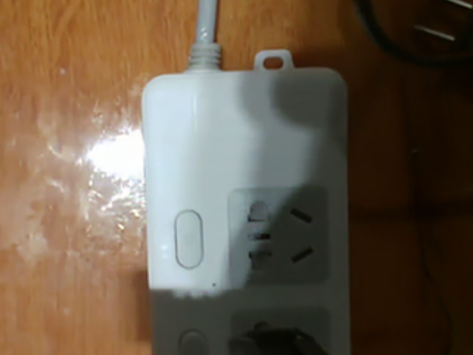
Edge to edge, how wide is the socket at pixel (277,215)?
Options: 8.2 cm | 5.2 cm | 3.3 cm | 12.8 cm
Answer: 3.3 cm
